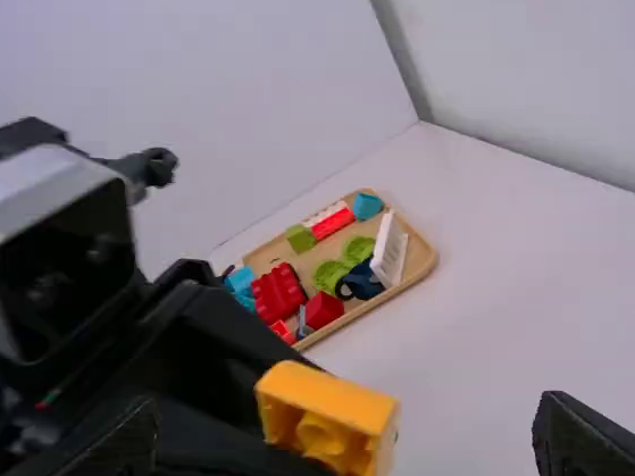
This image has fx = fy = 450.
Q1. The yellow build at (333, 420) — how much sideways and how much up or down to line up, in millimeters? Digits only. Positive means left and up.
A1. (4, -12)

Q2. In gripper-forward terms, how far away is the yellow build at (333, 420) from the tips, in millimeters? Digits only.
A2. 11

